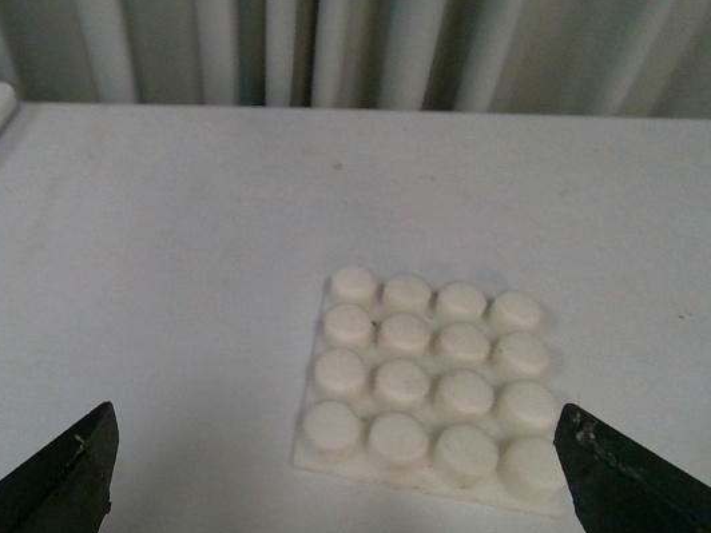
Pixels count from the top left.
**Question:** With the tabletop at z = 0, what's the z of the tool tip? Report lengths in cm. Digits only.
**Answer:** 15.6

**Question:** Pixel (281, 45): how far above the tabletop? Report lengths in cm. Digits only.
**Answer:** 4.1

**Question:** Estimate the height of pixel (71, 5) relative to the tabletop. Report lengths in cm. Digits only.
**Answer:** 6.4

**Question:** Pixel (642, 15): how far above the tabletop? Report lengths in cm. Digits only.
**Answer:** 7.3

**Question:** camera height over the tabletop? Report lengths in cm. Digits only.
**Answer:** 24.6

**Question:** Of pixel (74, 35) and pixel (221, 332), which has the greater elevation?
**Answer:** pixel (74, 35)

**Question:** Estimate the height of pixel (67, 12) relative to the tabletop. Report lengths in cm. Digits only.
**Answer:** 5.8

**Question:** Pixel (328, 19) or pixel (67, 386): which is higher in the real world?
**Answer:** pixel (328, 19)

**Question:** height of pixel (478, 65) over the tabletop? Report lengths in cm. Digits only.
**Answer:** 2.7

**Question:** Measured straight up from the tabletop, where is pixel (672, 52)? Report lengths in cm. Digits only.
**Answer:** 3.7

